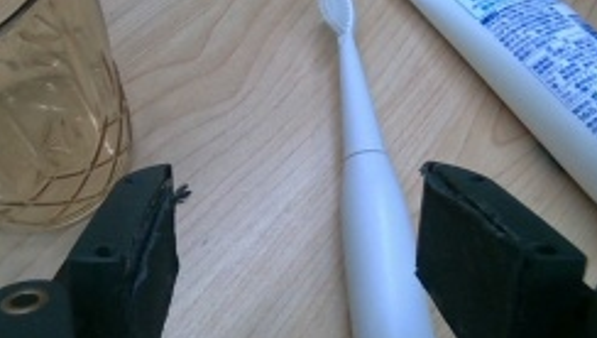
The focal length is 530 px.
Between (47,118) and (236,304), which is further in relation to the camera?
(236,304)

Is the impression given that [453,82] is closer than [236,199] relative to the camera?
No

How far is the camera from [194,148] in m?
0.205

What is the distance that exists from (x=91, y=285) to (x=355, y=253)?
12.1 cm

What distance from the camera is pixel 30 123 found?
0.415 feet

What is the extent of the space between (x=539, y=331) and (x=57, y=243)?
16.1 cm

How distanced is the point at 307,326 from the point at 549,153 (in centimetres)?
12.0

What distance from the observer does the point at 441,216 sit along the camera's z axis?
0.094 meters

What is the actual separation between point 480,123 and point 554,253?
158 millimetres

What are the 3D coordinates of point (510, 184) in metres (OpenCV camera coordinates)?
(0.080, 0.006, 0.213)

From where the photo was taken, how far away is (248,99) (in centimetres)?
21.8

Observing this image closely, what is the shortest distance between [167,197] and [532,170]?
16.9 cm

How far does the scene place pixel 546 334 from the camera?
7.6cm

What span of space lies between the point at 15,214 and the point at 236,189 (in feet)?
0.254

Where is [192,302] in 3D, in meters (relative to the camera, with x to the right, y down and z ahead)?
(-0.037, 0.046, 0.180)

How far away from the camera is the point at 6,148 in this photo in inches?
5.11

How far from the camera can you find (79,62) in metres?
0.132

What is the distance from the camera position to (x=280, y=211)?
0.198m

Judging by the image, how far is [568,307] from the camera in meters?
0.075

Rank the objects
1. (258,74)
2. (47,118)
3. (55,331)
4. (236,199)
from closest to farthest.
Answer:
(55,331), (47,118), (236,199), (258,74)

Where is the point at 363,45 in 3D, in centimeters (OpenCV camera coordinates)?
(2.7, -5.4, 23.6)

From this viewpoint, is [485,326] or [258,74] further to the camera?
[258,74]

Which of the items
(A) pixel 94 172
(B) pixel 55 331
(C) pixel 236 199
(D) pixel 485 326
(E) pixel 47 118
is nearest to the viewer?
(B) pixel 55 331
